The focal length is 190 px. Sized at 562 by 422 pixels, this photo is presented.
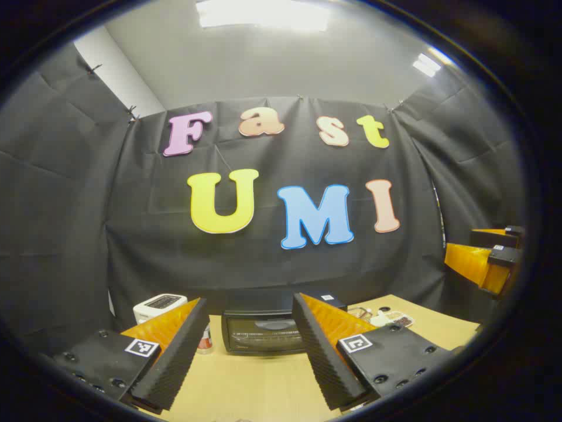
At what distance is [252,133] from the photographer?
1012 millimetres

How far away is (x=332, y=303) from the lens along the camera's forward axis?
47.2cm

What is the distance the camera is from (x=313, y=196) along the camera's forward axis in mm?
919

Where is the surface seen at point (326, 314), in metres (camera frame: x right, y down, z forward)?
(0.036, 0.080, 0.111)

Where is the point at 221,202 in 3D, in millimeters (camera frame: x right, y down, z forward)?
(-281, -47, 859)

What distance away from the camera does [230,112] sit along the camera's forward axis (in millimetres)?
1080

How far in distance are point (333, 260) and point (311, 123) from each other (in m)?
0.918

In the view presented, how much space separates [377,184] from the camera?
0.993 m

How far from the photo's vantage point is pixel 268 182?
2.997ft

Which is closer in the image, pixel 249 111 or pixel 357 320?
pixel 357 320

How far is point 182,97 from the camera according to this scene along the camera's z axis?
2114 mm

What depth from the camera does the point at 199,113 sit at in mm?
1052

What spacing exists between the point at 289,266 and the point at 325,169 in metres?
0.589

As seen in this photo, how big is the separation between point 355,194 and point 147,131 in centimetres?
139.9

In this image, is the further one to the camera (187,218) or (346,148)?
(346,148)

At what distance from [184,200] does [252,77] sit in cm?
227.9

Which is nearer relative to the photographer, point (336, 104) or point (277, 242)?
point (277, 242)

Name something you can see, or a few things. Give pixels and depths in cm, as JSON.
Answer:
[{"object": "electric oven", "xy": [264, 334], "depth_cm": 43.5}]
